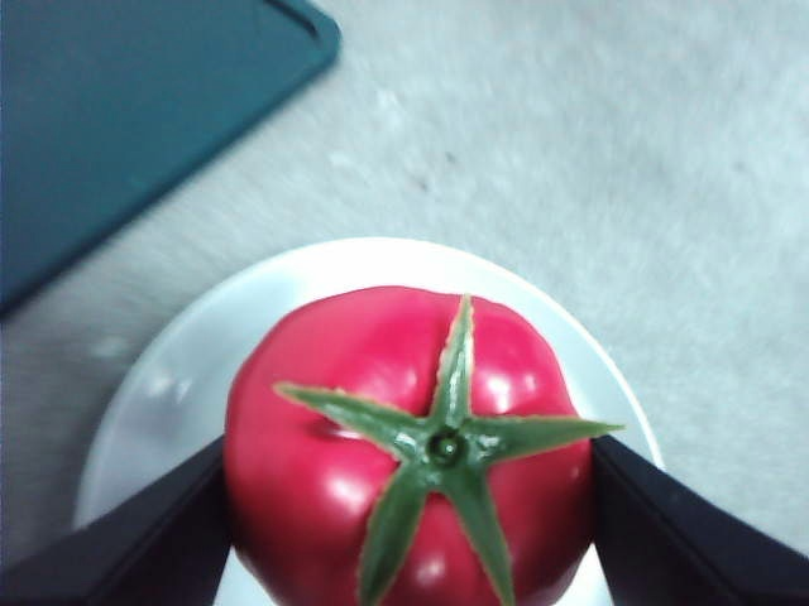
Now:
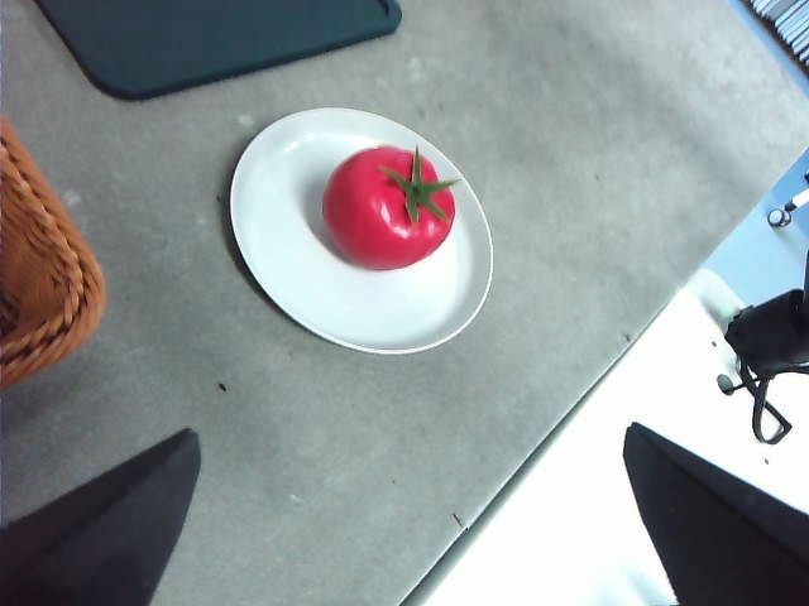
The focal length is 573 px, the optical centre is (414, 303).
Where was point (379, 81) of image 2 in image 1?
[336, 158]
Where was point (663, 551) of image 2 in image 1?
on the gripper
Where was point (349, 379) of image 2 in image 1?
out of view
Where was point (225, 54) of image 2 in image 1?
[39, 236]
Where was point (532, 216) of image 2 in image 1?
[671, 290]
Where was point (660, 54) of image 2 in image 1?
out of view
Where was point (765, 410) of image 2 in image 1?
out of view
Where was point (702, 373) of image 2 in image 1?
out of view
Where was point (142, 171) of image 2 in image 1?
out of view
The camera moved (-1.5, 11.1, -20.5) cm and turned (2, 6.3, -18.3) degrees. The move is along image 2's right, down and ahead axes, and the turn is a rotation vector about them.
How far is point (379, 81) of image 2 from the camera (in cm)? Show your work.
Match in image 1: (336, 158)
Lens distortion: small
Corrected for the turn = (336, 158) rotated by (-2, -6.3, 18.3) degrees = (320, 149)
Shift in y = 149 - 81 = 68 px
Pixels from centre = 149 - 303 = -154 px
Depth = (focal length × move down - pixels from centre × move ahead) / shift = (573 × 11.1 - (-154) × (-20.5)) / 68 = (6360.3 - 3157) / 68 = 3203.3 / 68 = 47.1 cm
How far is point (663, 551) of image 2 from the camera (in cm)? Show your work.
Match in image 1: it moves with the camera, so can't triangulate
Depth by eye ≈ 10.6 cm
